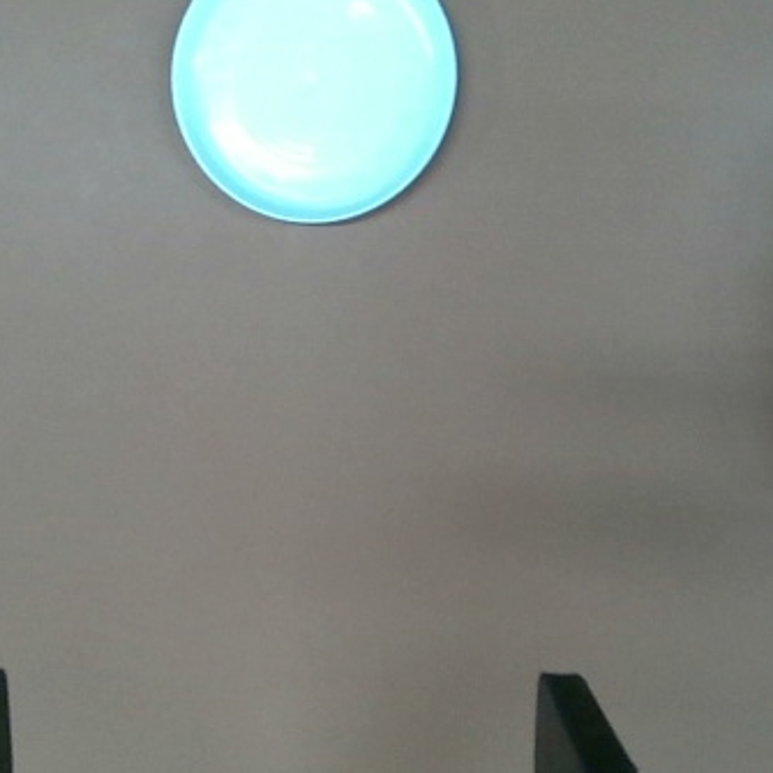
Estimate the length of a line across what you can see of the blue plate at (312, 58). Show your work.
Physical size ≈ 18.6 cm
Opposite edges: (171, 76), (455, 76)
Apparent size = 455 - 171 = 284 px
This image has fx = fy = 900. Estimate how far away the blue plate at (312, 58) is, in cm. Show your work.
Distance = focal length · physical size / apparent size = 900 · 18.6 / 284 = 58.9 cm
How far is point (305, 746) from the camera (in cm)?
67.8
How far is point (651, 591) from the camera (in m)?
0.636
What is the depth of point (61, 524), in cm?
66.4
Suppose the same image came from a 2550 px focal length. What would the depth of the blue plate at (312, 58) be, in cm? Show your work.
Distance = focal length · physical size / apparent size = 2550 · 18.6 / 284 = 167.0 cm
